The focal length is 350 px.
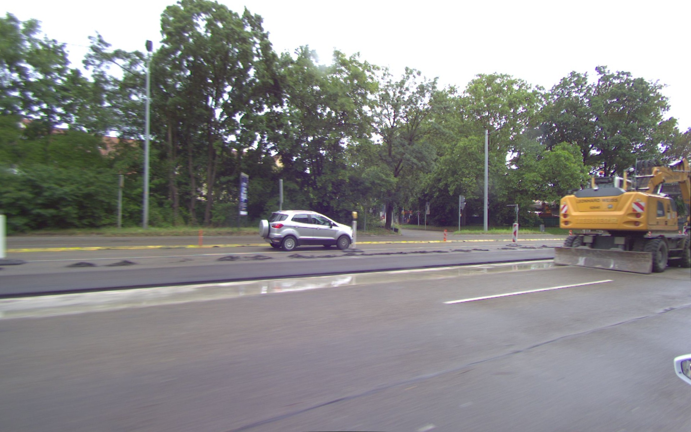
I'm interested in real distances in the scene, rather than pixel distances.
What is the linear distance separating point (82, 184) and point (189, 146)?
663cm

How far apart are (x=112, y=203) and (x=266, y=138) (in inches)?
414

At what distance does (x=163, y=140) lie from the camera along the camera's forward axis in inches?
1067

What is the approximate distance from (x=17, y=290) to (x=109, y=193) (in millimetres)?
17366

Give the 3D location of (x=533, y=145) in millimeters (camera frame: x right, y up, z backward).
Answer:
(25752, 9785, -49129)

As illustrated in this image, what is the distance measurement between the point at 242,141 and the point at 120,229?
9196mm

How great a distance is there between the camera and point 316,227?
14.9 meters

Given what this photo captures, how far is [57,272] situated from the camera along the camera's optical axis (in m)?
8.01

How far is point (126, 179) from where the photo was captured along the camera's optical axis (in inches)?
896

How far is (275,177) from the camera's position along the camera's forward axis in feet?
102

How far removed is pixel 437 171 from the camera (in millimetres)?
54966

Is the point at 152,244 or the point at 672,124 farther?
the point at 672,124

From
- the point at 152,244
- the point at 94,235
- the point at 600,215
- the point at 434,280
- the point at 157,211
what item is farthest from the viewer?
the point at 157,211

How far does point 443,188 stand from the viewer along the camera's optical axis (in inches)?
2120

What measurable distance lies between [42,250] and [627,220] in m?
19.0

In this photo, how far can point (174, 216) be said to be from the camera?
22.6 meters

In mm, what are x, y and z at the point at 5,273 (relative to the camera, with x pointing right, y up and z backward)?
(-7429, -1150, -7692)

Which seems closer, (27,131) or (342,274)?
(342,274)

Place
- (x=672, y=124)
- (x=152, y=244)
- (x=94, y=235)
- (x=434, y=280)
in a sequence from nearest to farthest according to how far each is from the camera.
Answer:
1. (x=434, y=280)
2. (x=152, y=244)
3. (x=94, y=235)
4. (x=672, y=124)

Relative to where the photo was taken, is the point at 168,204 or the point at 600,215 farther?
the point at 168,204

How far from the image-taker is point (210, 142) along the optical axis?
2445 cm

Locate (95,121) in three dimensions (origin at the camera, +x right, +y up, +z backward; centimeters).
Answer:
(-1489, 552, -2089)

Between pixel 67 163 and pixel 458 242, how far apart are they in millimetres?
23999
